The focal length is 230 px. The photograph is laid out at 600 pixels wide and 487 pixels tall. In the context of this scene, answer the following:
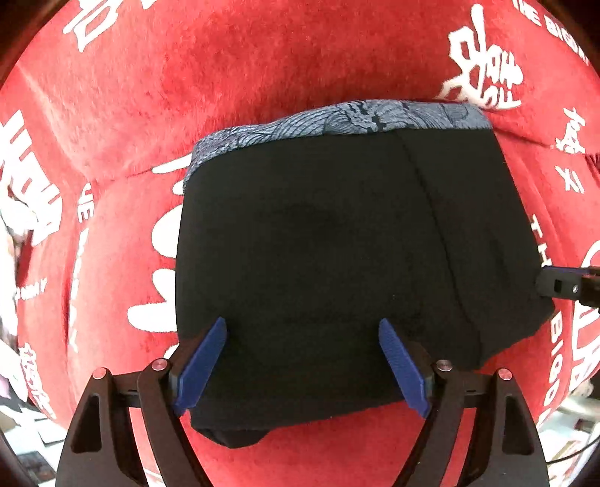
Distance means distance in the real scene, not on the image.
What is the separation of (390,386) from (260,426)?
71mm

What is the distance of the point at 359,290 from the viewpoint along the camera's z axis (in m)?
0.119

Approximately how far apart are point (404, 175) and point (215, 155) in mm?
139

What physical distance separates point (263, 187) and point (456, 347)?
0.510 feet

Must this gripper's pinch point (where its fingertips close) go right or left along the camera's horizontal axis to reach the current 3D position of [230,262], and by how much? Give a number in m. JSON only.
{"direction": "left", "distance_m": 0.039}

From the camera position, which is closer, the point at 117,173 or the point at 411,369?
the point at 411,369

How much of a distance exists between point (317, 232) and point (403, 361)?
82mm

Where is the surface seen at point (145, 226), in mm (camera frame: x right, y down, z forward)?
(-191, -36, 239)

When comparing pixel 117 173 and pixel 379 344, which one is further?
pixel 117 173

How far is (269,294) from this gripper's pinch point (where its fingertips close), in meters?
0.025

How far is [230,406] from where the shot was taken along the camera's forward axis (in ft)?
0.319

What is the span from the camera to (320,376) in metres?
0.104

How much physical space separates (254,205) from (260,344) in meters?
0.081

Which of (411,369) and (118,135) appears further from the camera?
(118,135)

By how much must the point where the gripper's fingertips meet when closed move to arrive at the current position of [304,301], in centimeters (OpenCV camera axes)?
(0.2, -1.1, -1.3)

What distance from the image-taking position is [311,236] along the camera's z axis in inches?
5.12

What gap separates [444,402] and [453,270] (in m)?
0.096

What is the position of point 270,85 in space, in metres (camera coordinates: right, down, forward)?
(-0.034, -0.191, 0.209)

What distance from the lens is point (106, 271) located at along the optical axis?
23.1 centimetres

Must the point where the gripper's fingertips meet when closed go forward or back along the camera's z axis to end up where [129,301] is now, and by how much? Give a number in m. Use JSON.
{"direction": "forward", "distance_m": 0.083}

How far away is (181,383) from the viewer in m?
0.062

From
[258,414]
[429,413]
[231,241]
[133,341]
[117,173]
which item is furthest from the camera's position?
[117,173]

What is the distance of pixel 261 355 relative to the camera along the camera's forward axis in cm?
10.8

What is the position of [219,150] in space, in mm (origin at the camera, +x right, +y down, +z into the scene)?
(-61, -80, 155)

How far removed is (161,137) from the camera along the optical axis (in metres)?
0.255

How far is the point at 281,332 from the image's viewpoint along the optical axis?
0.112m

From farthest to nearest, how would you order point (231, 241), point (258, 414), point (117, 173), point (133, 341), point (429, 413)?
point (117, 173), point (133, 341), point (231, 241), point (258, 414), point (429, 413)
